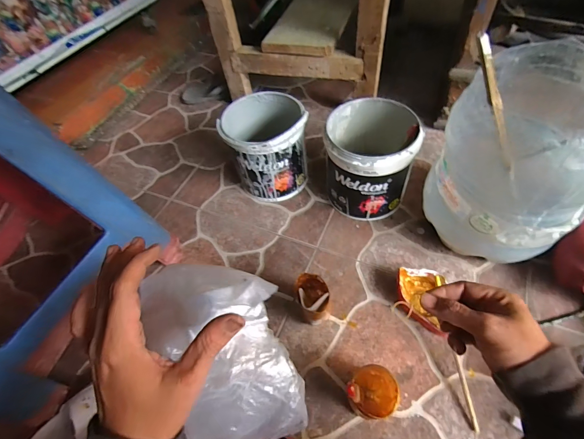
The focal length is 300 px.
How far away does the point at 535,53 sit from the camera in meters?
0.47

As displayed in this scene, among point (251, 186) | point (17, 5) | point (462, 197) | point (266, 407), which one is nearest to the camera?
point (266, 407)

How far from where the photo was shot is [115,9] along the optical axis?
1061mm

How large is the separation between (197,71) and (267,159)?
0.79 meters

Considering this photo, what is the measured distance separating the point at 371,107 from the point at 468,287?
46.4cm

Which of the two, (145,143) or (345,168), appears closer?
(345,168)

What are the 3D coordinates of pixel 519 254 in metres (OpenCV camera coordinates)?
(0.395, 0.060, 0.520)

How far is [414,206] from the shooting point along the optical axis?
0.71m

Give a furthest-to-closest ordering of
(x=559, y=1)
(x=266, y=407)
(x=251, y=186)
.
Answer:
1. (x=559, y=1)
2. (x=251, y=186)
3. (x=266, y=407)

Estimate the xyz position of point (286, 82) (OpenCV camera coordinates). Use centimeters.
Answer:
(-2.0, -47.7, 105.7)

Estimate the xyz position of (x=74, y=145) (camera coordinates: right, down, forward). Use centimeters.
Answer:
(-67.8, -23.1, 96.1)

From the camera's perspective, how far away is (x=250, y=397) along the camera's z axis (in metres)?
0.28

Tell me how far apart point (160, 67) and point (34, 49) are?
382 millimetres

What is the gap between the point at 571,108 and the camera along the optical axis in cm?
51.0

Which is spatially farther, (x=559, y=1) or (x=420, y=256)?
(x=559, y=1)

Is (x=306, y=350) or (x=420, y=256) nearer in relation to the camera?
(x=306, y=350)

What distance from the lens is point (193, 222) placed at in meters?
0.75

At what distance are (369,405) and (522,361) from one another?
0.30 m

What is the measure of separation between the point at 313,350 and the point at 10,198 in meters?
0.70

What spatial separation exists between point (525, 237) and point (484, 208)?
8.0 cm

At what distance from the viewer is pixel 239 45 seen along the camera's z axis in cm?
85.2

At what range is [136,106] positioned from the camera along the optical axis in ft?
3.56

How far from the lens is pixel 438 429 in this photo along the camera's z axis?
1.516 ft
